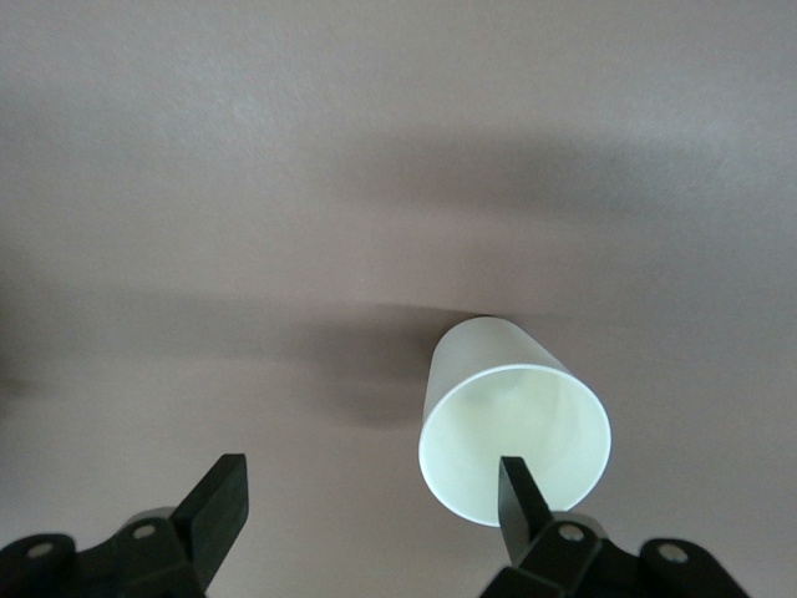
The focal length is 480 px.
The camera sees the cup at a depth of 271 mm.
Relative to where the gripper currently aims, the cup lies 66 mm to the right and 0 mm up.
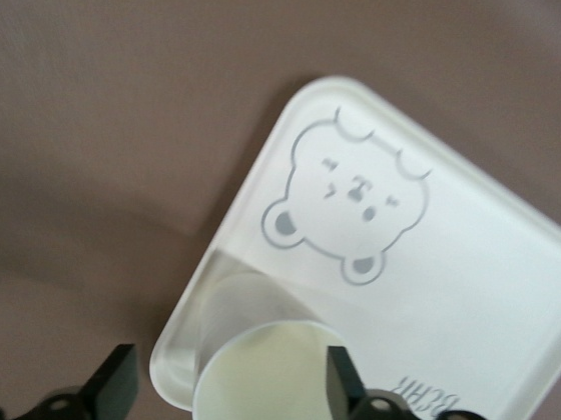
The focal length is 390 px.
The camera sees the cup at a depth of 199 mm.
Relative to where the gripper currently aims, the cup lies 13 mm to the right and 32 mm down.
